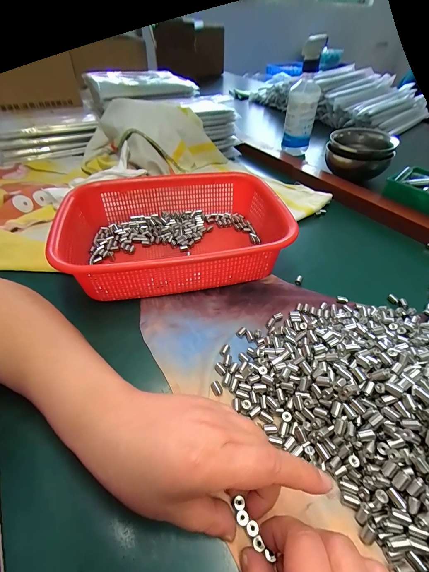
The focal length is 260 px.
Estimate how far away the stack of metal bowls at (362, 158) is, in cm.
56.3
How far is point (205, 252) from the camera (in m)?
0.330
